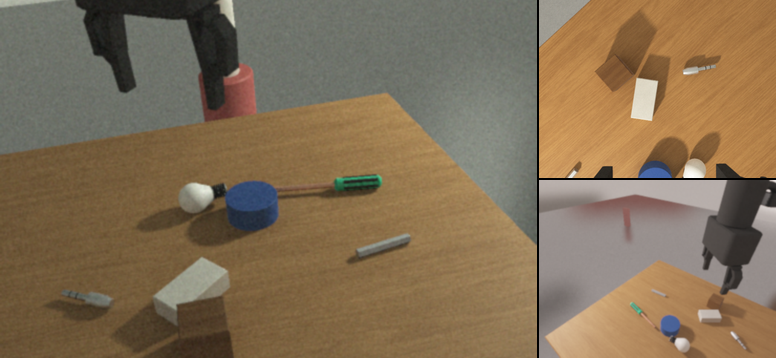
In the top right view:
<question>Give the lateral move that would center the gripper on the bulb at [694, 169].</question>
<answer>right: 55 mm</answer>
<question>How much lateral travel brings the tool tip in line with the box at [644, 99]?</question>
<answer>left: 21 mm</answer>
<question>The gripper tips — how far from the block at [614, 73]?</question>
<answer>175 mm</answer>
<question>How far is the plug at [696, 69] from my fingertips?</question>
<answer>199 mm</answer>
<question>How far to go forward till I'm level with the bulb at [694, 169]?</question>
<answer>151 mm</answer>
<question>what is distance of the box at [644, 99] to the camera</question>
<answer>322 mm</answer>
